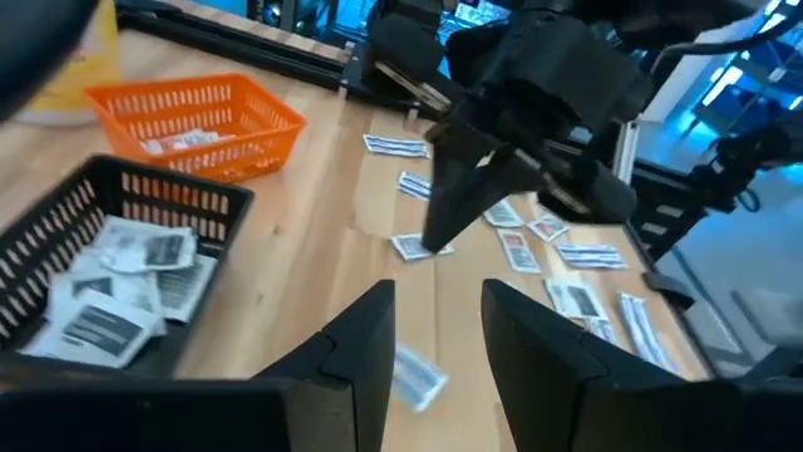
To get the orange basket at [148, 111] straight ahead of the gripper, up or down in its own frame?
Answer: up
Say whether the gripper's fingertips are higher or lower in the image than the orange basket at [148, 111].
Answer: lower
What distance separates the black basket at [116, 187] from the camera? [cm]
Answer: 29.3
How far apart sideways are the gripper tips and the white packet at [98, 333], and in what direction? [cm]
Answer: 19.0 left
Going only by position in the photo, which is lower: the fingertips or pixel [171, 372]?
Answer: pixel [171, 372]
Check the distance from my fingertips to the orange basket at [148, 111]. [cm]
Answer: 39.0
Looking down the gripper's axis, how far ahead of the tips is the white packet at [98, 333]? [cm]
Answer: 10.4
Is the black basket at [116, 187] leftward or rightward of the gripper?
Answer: left
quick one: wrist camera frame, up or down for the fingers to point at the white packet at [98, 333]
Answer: down
